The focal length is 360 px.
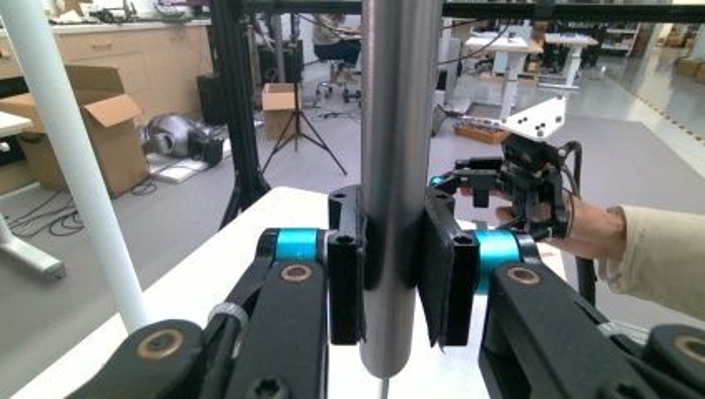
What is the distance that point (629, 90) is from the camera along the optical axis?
15.144ft

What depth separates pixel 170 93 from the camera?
296.5cm

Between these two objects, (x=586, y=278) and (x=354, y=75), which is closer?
(x=586, y=278)

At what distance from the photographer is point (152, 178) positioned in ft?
7.34

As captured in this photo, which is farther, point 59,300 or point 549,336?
point 59,300

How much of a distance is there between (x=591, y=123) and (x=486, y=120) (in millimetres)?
1154

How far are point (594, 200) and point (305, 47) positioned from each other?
3266mm

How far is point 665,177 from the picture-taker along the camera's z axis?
2367 millimetres

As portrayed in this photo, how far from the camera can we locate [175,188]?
2.13 meters

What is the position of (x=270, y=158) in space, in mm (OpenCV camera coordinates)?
(-542, -266, 2369)

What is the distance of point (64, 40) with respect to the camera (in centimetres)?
219.3

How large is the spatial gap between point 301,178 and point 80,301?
50.05 inches

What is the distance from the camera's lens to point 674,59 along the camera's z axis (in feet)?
16.73

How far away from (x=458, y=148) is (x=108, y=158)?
89.56 inches

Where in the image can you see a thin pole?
(70, 157)

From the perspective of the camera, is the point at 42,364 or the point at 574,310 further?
the point at 42,364

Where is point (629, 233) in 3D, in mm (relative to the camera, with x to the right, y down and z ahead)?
(288, 36, 373)

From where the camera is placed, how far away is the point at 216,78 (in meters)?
2.97
